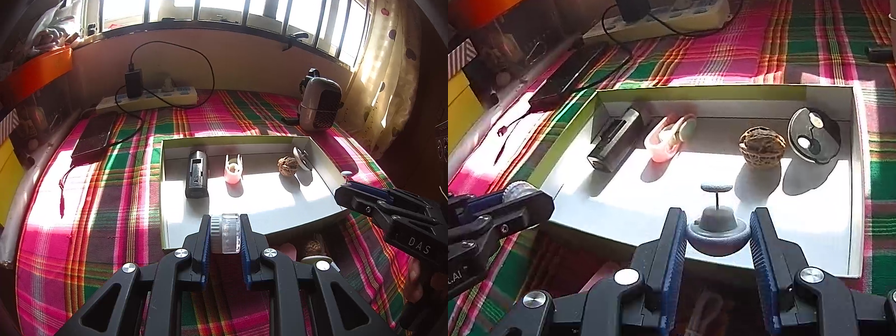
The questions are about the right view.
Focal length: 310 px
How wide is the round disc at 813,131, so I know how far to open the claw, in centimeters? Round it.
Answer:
4 cm
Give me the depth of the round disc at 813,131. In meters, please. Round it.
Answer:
0.21 m
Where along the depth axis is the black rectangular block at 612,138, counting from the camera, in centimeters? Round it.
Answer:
25 cm
